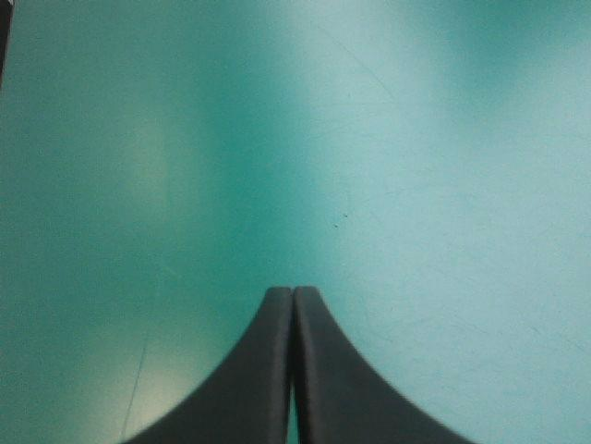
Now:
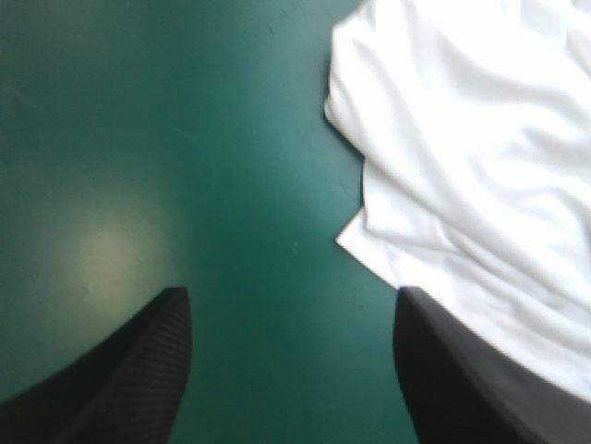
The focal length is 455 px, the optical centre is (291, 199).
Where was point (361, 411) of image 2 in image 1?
out of view
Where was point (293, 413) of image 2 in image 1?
out of view
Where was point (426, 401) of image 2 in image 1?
on the gripper
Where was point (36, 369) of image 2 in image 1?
out of view
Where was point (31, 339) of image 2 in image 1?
out of view
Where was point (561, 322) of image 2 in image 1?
out of view
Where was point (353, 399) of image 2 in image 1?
out of view
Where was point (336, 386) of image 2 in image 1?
out of view
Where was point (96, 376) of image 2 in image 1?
on the gripper
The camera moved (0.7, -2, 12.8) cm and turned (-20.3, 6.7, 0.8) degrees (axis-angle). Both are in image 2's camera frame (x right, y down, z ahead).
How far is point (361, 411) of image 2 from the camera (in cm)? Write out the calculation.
Same point in image 1: out of view, so can't triangulate
Depth ≈ 27.7 cm
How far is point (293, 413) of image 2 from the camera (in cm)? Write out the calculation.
Same point in image 1: out of view, so can't triangulate
Depth ≈ 27.7 cm
